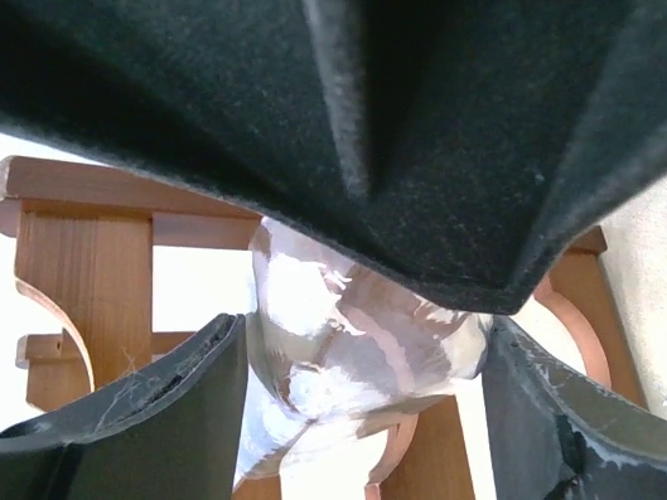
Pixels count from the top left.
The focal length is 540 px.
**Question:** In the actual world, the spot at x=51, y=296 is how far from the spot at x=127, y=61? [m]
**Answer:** approx. 0.136 metres

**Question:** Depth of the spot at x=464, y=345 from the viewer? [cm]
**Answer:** approx. 12.0 centimetres

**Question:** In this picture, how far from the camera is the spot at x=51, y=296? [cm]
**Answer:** approx. 16.4 centimetres

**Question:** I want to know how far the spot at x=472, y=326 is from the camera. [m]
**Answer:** approx. 0.121 metres

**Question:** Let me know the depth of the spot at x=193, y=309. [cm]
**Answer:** approx. 60.0 centimetres

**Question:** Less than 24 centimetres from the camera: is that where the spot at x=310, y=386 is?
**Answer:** yes

